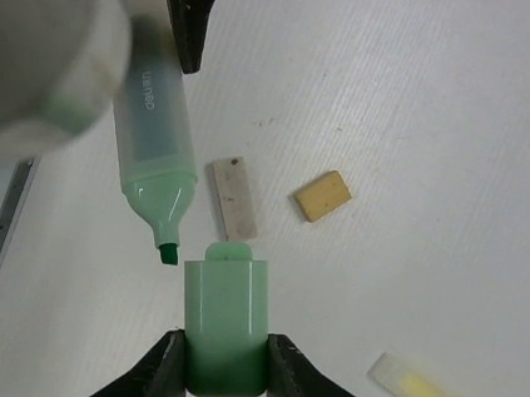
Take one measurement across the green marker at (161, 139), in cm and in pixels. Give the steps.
Physical span ≈ 2.3 cm
Endpoints: (118, 143), (189, 137)
Span in pixels = √((189 - 118)² + (143 - 137)²) = 71 px
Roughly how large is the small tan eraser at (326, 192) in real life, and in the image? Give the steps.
Physical span ≈ 3.4 cm
Endpoints: (300, 210), (344, 182)
Span in pixels = √((344 - 300)² + (210 - 182)²) = 52 px
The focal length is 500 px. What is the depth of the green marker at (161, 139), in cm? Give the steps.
Distance = focal length · physical span / span in pixels = 500 · 2.3 / 71 = 16.2 cm
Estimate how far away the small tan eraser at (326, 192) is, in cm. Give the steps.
Distance = focal length · physical span / span in pixels = 500 · 3.4 / 52 = 32.7 cm
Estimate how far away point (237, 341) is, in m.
0.13
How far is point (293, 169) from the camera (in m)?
0.33
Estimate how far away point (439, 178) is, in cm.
34.7
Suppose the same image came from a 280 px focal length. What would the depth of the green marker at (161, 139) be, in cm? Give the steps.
Distance = focal length · physical span / span in pixels = 280 · 2.3 / 71 = 9.1 cm
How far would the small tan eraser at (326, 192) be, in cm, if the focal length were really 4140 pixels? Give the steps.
Distance = focal length · physical span / span in pixels = 4140 · 3.4 / 52 = 270.7 cm
